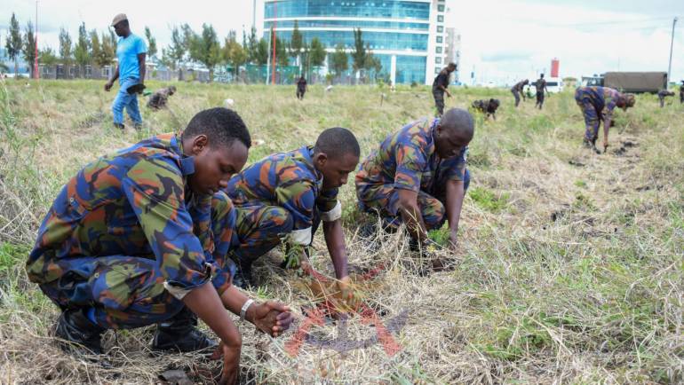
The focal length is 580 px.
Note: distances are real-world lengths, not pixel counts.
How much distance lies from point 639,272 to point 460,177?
1.74 m

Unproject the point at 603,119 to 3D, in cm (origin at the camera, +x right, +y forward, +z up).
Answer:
(439, 981, 123)

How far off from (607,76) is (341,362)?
4041 centimetres

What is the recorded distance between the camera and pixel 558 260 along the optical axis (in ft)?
9.70

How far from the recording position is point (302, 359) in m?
2.29

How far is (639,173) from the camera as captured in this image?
277 inches

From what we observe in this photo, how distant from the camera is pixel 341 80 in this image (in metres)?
64.2

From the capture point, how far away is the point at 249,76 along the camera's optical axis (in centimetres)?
5028

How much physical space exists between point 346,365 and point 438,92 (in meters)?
10.8

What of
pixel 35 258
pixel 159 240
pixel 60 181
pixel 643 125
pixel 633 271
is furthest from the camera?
pixel 643 125

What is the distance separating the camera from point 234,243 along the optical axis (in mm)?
3117

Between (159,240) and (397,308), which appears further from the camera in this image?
(397,308)

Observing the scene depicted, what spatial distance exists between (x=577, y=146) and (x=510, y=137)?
1.40 metres

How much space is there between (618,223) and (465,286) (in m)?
2.30

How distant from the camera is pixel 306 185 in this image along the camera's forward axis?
9.96 feet

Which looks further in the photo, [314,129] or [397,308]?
[314,129]

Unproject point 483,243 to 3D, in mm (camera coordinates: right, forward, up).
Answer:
(843, 3479, -304)

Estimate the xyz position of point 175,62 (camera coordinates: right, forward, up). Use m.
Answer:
(-13.74, 48.22, 10.73)

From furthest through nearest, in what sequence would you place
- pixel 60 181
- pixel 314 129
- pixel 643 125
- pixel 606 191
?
pixel 643 125 → pixel 314 129 → pixel 606 191 → pixel 60 181

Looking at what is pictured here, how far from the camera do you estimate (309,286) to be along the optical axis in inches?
123

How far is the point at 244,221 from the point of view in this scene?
3072 mm

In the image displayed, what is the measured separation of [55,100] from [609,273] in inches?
397

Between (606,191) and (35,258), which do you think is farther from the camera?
(606,191)
